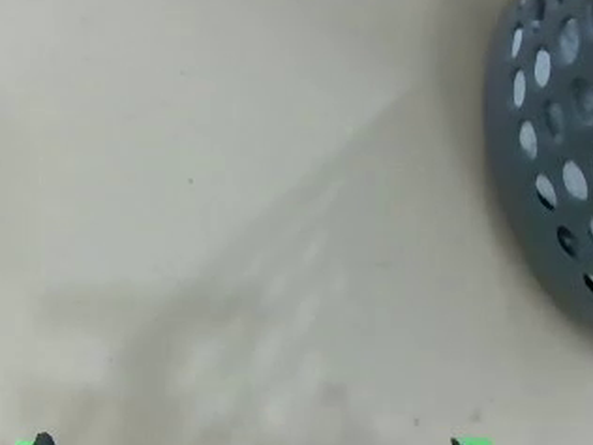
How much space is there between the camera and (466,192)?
280 mm

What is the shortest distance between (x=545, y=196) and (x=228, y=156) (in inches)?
4.75

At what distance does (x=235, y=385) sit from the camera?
24.4 cm

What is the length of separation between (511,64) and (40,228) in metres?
0.188

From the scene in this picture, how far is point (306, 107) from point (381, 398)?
11.8cm

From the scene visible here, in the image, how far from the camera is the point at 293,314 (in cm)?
25.4

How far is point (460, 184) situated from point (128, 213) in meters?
0.136

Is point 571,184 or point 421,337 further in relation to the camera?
point 421,337

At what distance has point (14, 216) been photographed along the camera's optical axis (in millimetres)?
236

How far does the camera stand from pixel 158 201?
25.0 centimetres

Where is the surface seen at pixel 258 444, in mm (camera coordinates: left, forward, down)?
(14, 242, 82)

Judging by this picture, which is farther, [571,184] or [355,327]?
[355,327]

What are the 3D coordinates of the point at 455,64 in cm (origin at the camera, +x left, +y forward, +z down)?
(-7.0, 29.1, -7.0)

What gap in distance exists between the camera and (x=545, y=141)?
0.228 m

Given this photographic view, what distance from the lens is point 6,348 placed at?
0.227 m

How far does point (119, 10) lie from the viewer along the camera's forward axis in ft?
0.851

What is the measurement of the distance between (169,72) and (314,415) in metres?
0.144

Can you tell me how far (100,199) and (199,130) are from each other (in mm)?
46

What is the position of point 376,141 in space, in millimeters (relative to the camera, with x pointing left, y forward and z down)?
(-32, 274, -33)

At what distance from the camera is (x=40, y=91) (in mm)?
246

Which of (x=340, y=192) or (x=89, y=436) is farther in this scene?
(x=340, y=192)
